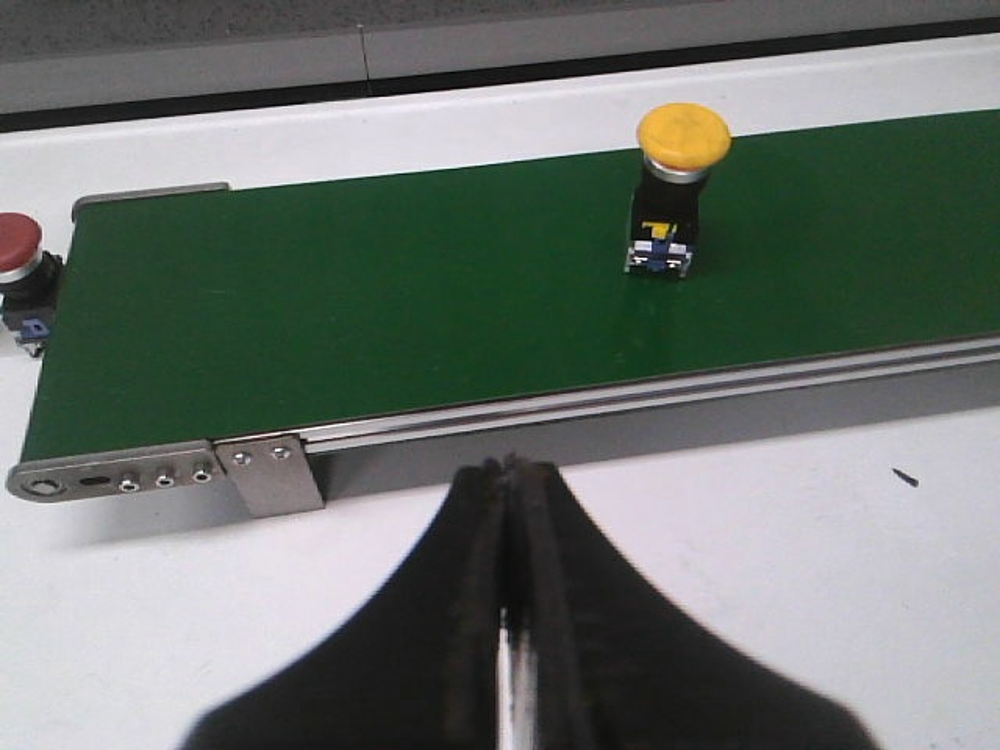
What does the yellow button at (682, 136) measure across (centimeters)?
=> approximately 3.6 cm
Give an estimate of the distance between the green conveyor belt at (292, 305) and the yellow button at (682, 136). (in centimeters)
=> approximately 18.8 cm
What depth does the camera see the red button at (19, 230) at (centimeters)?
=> approximately 37.5 cm
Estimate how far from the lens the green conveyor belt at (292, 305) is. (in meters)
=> approximately 0.357 m
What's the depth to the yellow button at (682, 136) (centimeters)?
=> approximately 31.0 cm
